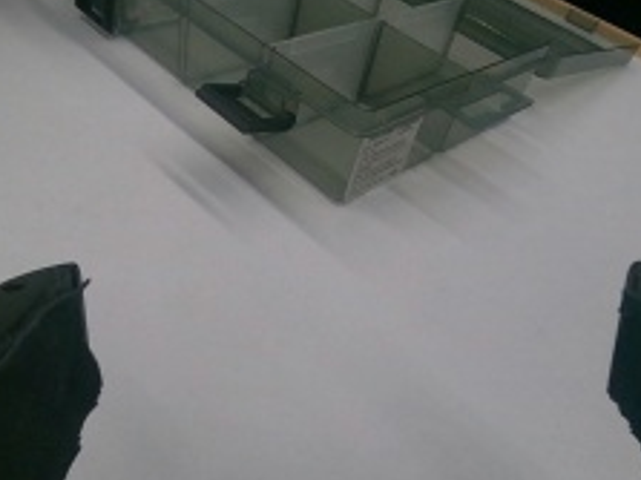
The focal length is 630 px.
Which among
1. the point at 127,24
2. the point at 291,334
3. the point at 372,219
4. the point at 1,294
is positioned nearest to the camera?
the point at 1,294

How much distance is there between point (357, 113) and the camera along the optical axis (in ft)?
0.676

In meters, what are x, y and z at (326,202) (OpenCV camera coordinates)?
(0.002, -0.014, 0.234)

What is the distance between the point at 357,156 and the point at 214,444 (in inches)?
4.23

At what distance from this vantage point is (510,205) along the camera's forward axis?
0.848ft

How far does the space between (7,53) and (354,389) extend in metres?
0.207

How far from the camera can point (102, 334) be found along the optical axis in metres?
0.171

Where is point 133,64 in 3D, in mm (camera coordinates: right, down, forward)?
(-84, -78, 277)

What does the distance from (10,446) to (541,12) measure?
0.430 meters

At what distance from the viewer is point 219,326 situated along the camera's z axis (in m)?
0.182

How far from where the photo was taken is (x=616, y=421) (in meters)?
0.188

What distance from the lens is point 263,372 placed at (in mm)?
173

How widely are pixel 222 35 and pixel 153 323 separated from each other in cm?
11.6

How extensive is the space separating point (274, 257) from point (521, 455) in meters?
0.095

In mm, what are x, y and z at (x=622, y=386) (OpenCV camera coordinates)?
(43, 21, 90)

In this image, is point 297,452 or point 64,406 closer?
point 64,406

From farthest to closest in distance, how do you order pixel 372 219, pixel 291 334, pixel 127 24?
pixel 127 24
pixel 372 219
pixel 291 334

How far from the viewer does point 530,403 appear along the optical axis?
7.31 inches

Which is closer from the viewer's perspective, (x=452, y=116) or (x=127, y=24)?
(x=452, y=116)

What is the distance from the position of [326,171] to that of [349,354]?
0.243 feet

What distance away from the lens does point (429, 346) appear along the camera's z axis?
194mm

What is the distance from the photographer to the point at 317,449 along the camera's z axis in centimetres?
16.0

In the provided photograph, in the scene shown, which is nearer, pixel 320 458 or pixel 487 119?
pixel 320 458
